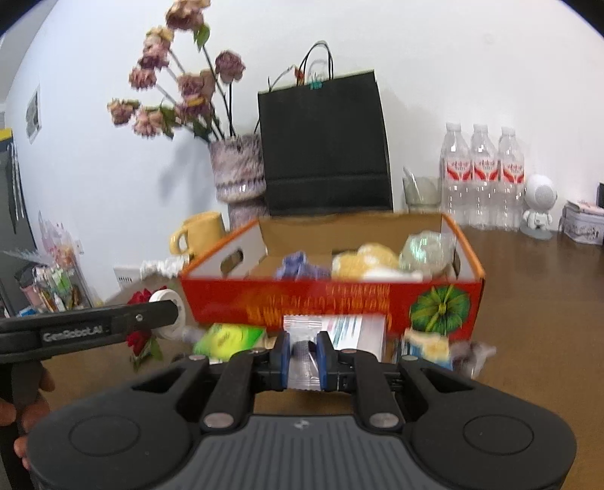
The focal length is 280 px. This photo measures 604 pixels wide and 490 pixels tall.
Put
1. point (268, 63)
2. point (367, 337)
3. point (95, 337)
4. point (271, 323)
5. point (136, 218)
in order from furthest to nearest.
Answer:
point (136, 218)
point (268, 63)
point (271, 323)
point (367, 337)
point (95, 337)

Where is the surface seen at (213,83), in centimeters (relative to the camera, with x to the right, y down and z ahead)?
(-17.9, -37.3, 44.6)

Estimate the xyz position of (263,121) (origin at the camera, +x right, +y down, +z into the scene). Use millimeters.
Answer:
(-82, -310, 519)

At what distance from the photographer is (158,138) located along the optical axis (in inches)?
29.73

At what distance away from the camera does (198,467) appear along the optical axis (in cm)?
3.9

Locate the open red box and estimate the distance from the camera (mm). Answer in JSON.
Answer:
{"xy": [332, 301], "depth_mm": 262}

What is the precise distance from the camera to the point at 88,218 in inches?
42.88

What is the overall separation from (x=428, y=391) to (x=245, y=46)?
0.788 metres

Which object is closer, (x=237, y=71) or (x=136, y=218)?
(x=237, y=71)

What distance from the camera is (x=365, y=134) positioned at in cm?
45.9

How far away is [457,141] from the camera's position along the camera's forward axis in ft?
1.518

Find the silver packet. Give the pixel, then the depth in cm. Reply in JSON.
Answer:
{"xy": [304, 363], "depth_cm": 11.9}

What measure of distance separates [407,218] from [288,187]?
0.258 meters

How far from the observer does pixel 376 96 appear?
415mm

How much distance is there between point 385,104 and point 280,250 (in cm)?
39.2

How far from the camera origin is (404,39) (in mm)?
421

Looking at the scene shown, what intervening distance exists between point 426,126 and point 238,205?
461 millimetres

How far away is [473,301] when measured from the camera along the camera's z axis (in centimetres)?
21.9

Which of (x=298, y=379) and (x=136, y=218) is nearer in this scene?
(x=298, y=379)
